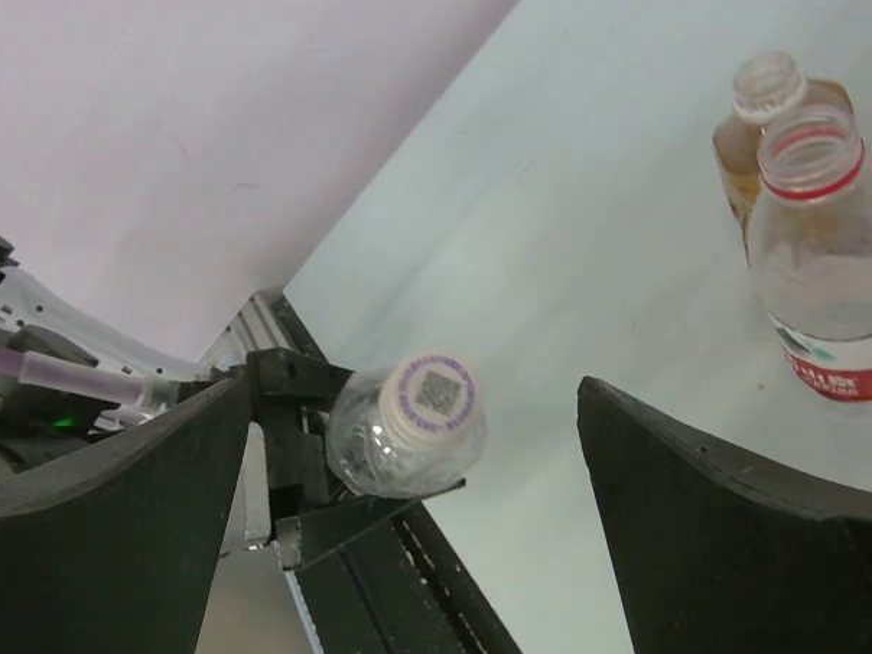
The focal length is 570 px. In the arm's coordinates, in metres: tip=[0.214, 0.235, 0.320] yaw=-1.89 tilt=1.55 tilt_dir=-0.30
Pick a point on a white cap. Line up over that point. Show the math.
White cap: pixel (430, 400)
Going straight down, the gripper lands at: (712, 591)
Error right in the image: about -0.017 m
Error up in the image: about 0.017 m
Image right, in the arm's axes = (cos(yaw), sin(yaw)) = (cos(-1.89), sin(-1.89)) = (-0.314, -0.949)
Image up, in the arm's axes = (-sin(yaw), cos(yaw)) = (0.949, -0.314)
Move = error right * image right + error up * image up = -0.017 * (-0.314, -0.949) + 0.017 * (0.949, -0.314) = (0.021, 0.011) m
New position = tip + move = (0.214, 0.235) + (0.021, 0.011) = (0.235, 0.246) m
Length of the move = sqrt(0.021^2 + 0.011^2) = 0.024 m
Already lined up (within 0.02 m)? 0.024 >= 0.02, so no
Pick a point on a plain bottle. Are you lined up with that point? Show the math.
Plain bottle: pixel (771, 84)
Going straight down, the gripper lands at: (712, 591)
Error right in the image: about 0.128 m
Error up in the image: about 0.177 m
Image right, in the arm's axes = (cos(yaw), sin(yaw)) = (cos(-1.89), sin(-1.89)) = (-0.314, -0.949)
Image up, in the arm's axes = (-sin(yaw), cos(yaw)) = (0.949, -0.314)
Move = error right * image right + error up * image up = 0.128 * (-0.314, -0.949) + 0.177 * (0.949, -0.314) = (0.128, -0.177) m
New position = tip + move = (0.214, 0.235) + (0.128, -0.177) = (0.342, 0.058) m
Length of the move = sqrt(0.128^2 + (-0.177)^2) = 0.218 m
Lined up (within 0.02 m)? 0.218 >= 0.02, so no
